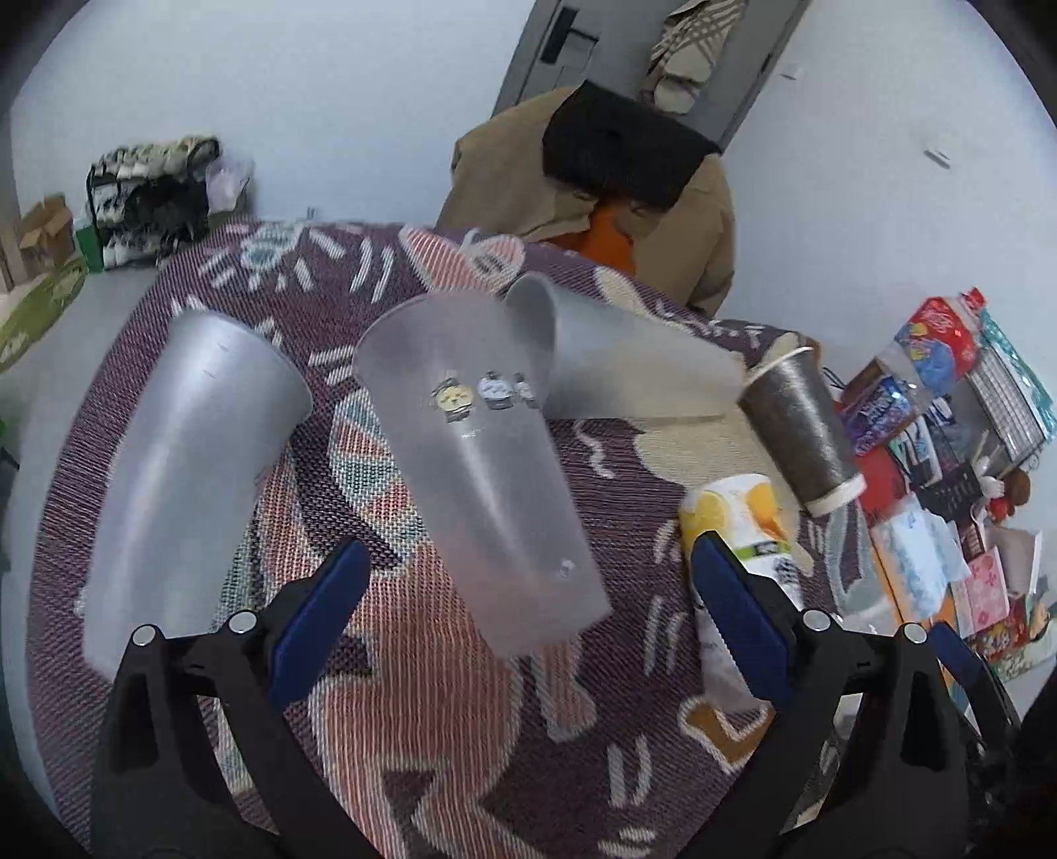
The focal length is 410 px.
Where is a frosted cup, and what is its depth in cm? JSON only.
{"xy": [446, 374], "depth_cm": 16.5}
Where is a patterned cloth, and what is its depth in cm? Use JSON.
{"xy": [585, 746], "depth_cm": 15.4}
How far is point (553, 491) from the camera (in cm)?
17.3
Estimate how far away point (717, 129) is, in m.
1.17
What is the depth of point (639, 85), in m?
1.03
